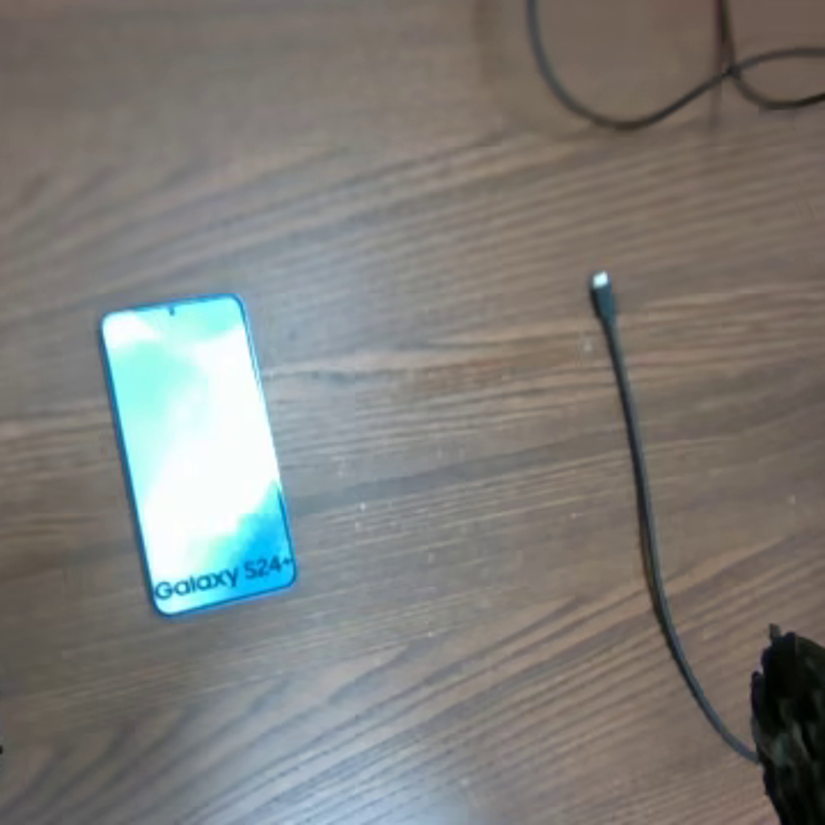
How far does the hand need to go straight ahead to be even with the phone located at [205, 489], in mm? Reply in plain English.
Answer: Measured along the approach axis, the fingertips are short of the phone located at [205, 489] by 255 mm.
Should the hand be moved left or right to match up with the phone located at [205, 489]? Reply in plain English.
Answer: With the gripper as reference, the phone located at [205, 489] sits to the left.
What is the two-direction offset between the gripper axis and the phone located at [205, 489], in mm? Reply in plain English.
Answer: In the gripper's frame, pointing the fingers straight at the phone located at [205, 489] calls for a shift of 78 mm left and 131 mm down.
